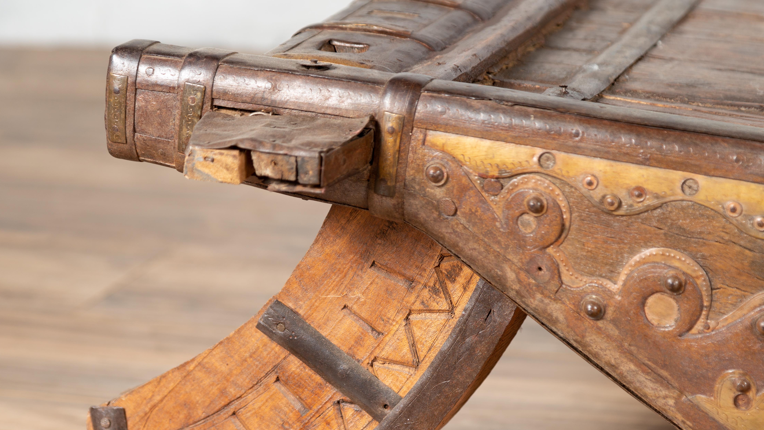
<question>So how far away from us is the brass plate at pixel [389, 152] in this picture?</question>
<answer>roughly 111.9 cm</answer>
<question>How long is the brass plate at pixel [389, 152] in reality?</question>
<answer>roughly 5.7 cm</answer>
